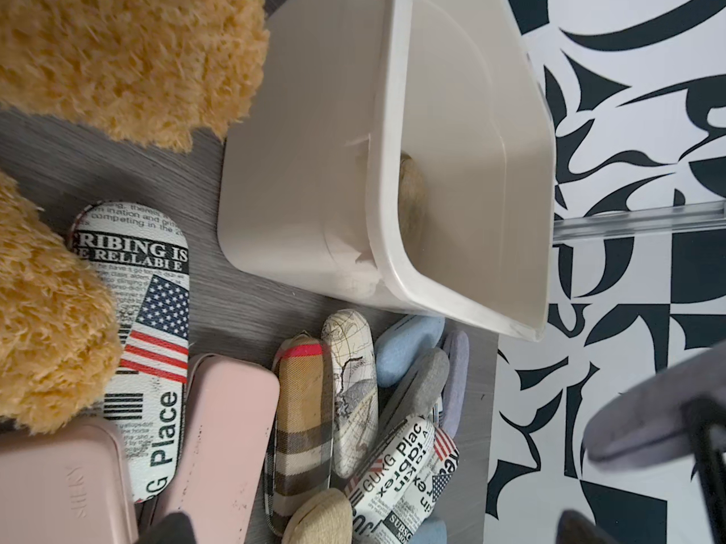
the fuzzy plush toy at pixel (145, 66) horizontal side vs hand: Left
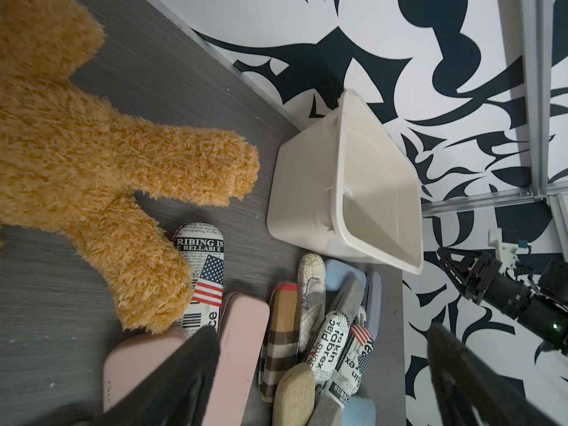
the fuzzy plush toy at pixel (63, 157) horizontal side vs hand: Left
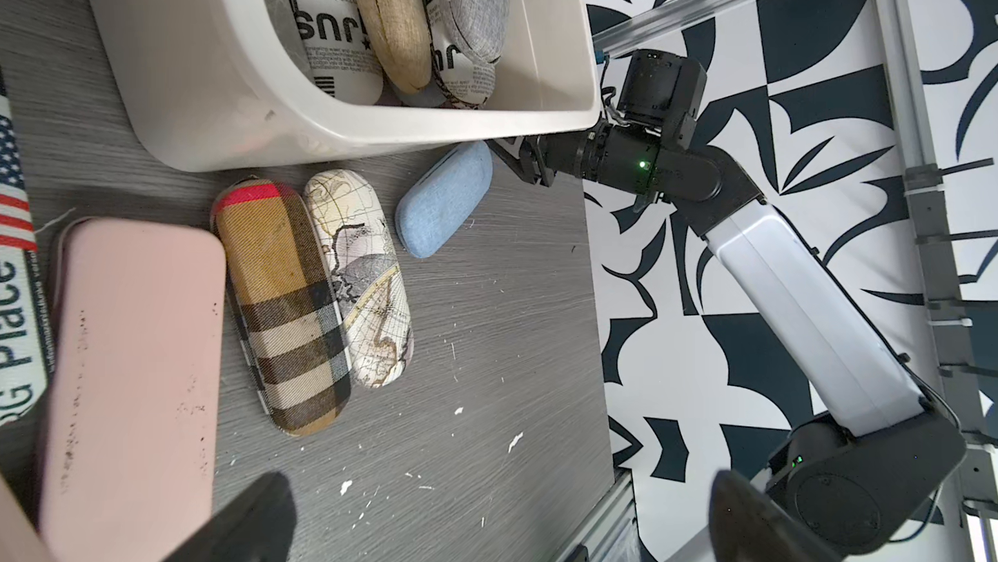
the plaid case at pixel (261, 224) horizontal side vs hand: Left
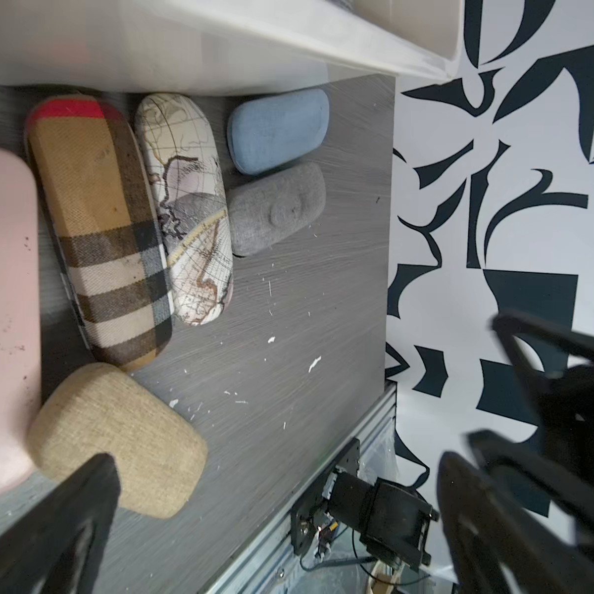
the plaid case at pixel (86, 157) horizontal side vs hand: Left
